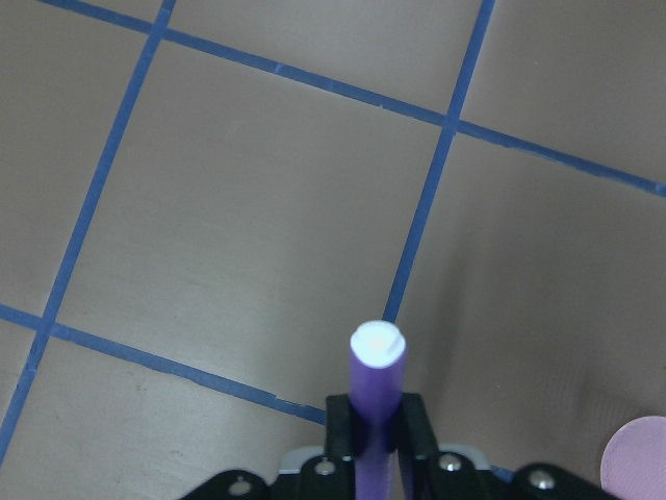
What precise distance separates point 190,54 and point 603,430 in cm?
42.1

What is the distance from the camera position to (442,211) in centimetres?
36.7

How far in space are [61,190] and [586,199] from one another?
0.40 m

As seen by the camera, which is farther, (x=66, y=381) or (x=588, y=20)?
(x=588, y=20)

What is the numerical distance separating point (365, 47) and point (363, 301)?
0.20 m

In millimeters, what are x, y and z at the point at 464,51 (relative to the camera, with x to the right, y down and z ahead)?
(102, -158, 380)

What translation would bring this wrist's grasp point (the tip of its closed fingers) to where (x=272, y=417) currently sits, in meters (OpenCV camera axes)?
(-0.059, 0.062, 0.190)

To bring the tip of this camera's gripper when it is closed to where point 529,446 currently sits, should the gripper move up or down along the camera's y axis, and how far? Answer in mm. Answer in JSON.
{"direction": "down", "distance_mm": 84}

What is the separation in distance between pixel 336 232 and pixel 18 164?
9.80 inches

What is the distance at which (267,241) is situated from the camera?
364mm

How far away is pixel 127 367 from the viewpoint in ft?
1.16

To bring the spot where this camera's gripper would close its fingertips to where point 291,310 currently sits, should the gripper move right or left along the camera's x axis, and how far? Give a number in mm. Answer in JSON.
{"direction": "left", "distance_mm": 45}

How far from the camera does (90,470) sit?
1.134 feet

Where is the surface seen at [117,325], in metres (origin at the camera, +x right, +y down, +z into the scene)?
(-0.161, 0.054, 0.356)

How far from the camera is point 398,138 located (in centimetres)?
37.2

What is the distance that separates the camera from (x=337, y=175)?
369 millimetres

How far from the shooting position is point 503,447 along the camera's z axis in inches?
13.77

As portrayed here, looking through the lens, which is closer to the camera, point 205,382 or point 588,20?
point 205,382

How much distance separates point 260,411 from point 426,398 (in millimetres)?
121

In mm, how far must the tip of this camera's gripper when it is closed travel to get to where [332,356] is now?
197

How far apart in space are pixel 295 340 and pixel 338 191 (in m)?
0.12

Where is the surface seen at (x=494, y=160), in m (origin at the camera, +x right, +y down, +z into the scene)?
(0.122, -0.070, 0.371)

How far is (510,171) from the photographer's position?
1.216 feet

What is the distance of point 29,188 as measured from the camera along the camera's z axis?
366 mm
